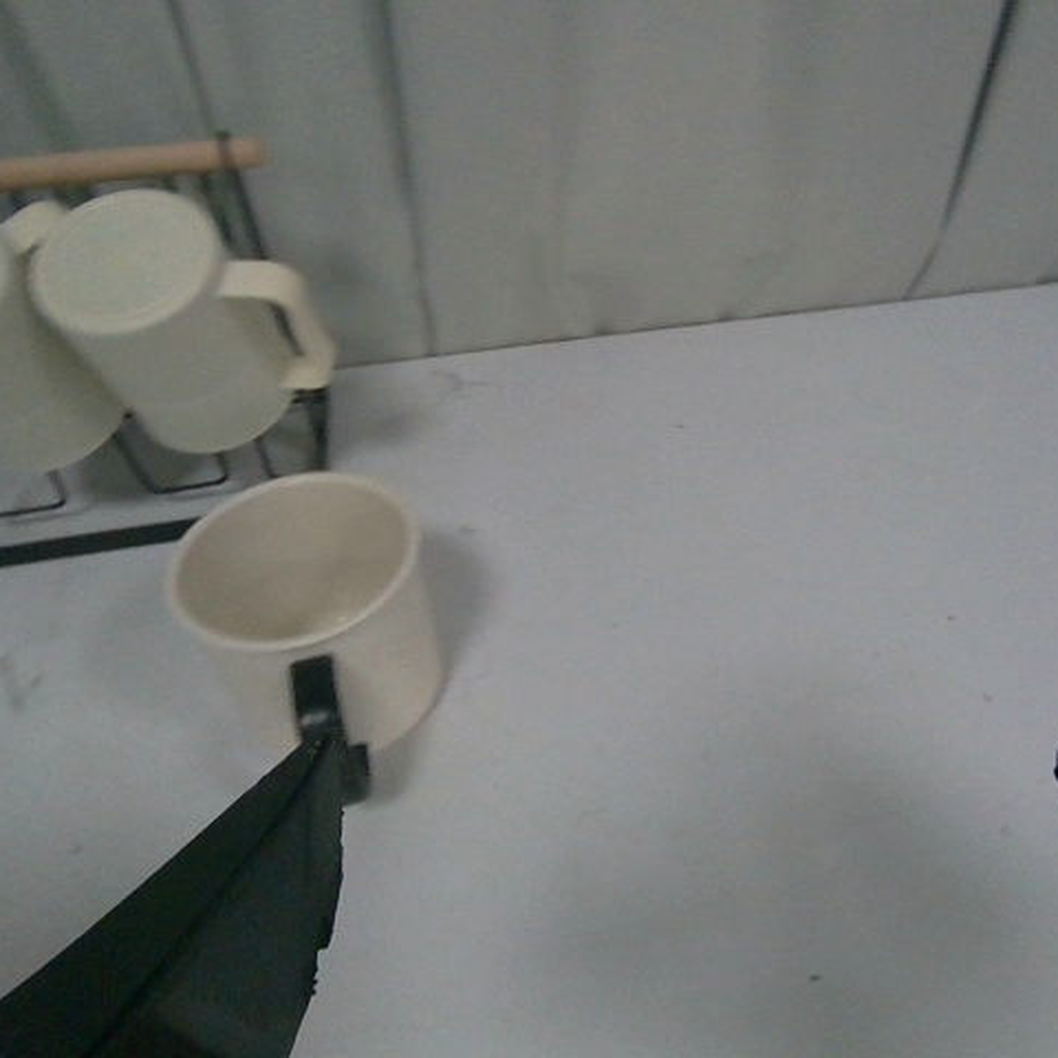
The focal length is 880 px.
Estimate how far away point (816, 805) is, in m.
0.352
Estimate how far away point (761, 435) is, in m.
0.529
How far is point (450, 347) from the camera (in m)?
0.589
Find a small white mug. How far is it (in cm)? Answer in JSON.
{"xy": [327, 530], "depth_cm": 38.9}
